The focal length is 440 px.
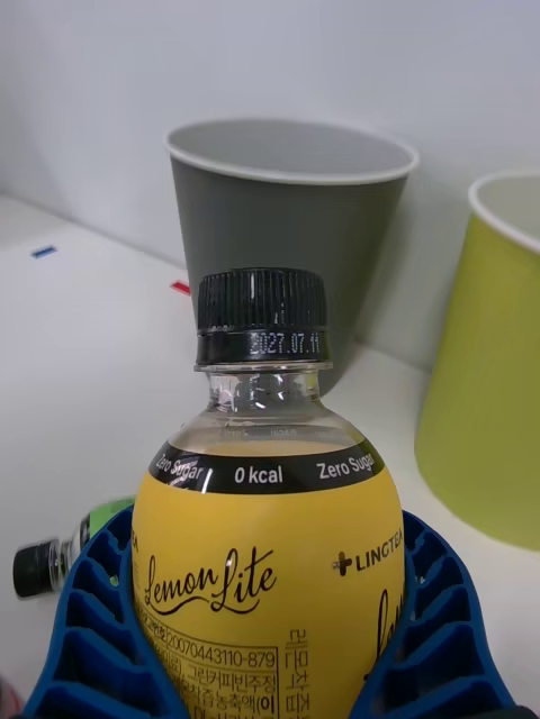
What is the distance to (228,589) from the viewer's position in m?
0.09

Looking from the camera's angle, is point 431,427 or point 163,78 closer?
point 431,427

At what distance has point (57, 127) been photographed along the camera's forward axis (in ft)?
2.15

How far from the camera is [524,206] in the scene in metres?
0.33

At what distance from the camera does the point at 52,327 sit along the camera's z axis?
0.51 meters

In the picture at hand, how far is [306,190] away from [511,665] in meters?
0.32

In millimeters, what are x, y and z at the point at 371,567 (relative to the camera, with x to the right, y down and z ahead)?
(22, 43, 92)

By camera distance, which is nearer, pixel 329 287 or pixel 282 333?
pixel 282 333

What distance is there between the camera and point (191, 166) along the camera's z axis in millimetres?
298

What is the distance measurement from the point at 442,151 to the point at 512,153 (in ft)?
0.18

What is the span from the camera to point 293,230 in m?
0.30

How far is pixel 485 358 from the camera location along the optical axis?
0.896 feet

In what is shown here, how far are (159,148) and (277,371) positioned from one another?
55.0cm

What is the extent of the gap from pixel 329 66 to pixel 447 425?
1.086ft

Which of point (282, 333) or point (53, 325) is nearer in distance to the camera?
point (282, 333)

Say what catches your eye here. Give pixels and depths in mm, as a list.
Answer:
- yellow-label bottle [268, 562]: 85 mm

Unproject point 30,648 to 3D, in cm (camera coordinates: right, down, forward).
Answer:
(-14.3, 17.4, 26.3)

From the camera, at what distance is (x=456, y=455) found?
12.99 inches
